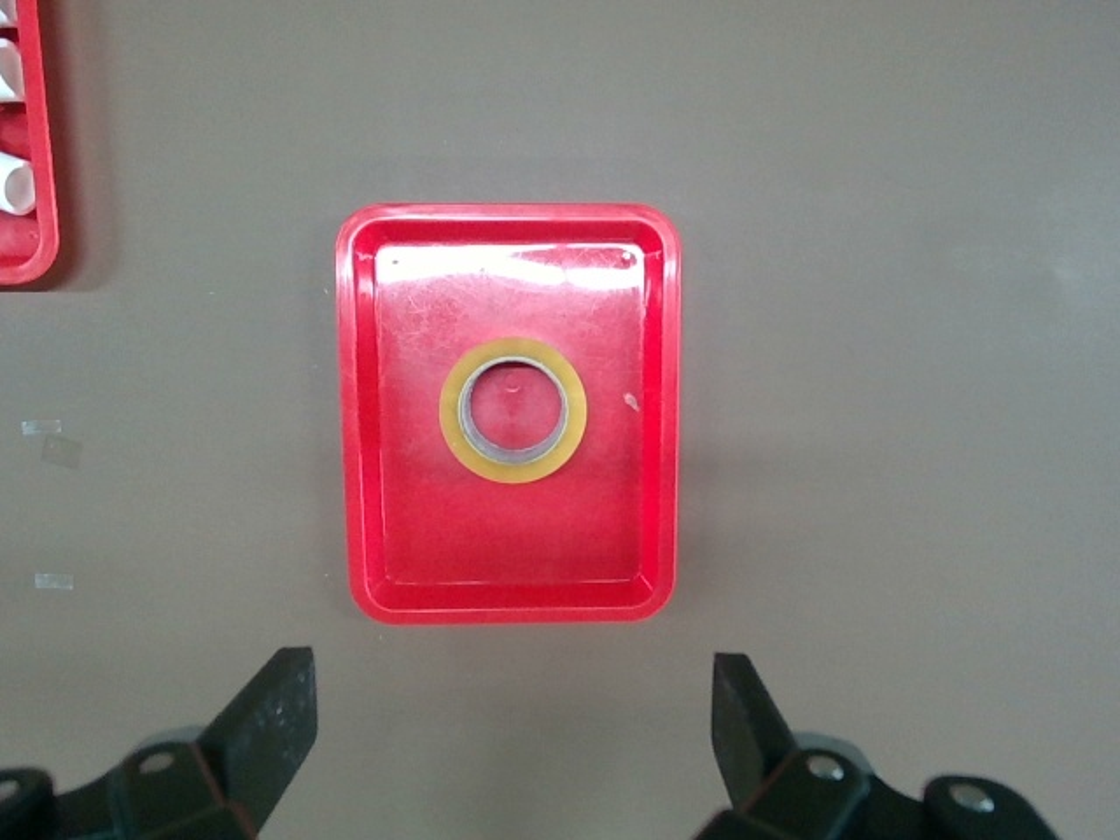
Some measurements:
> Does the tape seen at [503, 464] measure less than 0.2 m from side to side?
Yes.
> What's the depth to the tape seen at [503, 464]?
Approximately 514 mm.
